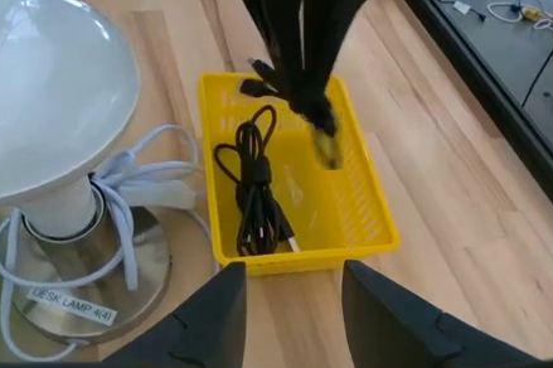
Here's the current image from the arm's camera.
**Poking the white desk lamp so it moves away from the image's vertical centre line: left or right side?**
right

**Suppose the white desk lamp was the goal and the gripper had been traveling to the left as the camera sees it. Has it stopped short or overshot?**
stopped short

